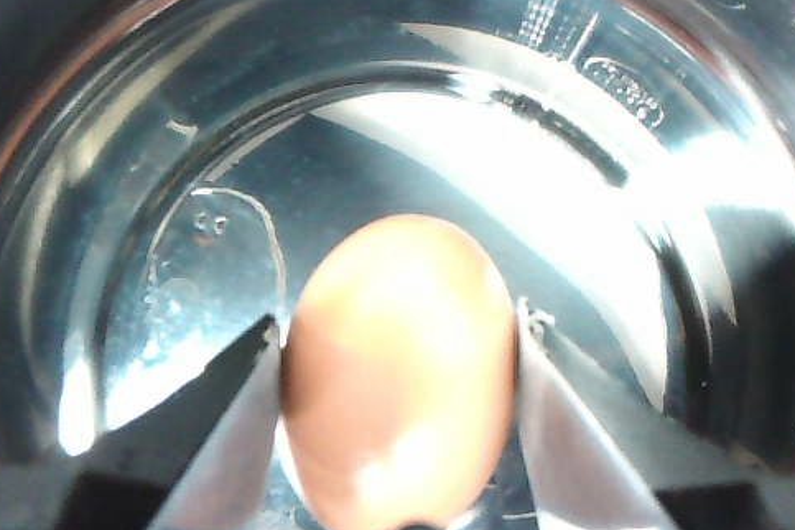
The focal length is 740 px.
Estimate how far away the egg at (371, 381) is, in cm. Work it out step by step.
Physical size ~ 3.3 cm
Endpoints: (282, 381), (514, 381)
Size in pixels = 514 - 282 = 232 px
Distance from the camera = focal length * physical size / size in pixels = 740 * 3.3 / 232 = 10.5 cm
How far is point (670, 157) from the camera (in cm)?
16.5
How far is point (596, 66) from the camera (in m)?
0.16
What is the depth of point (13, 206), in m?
0.16
